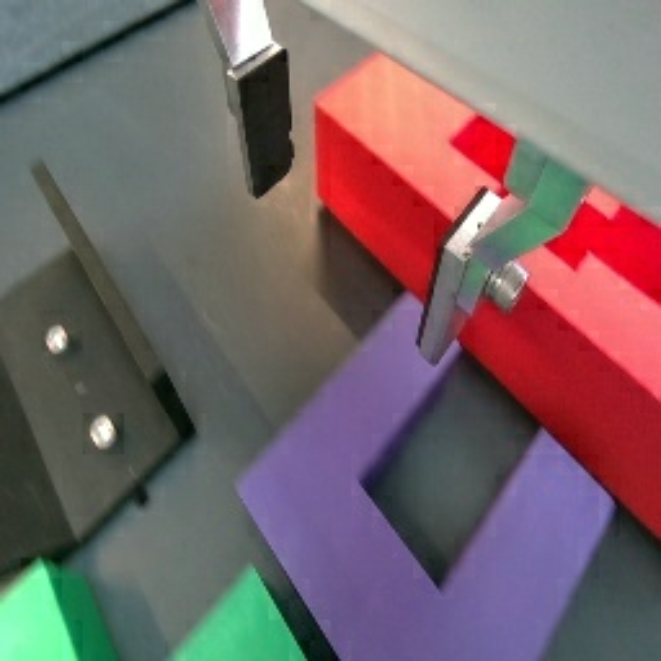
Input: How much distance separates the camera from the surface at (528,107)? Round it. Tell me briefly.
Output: Measured from the camera, the surface at (528,107) is 0.06 m away.
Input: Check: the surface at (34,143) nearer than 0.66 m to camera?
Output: Yes
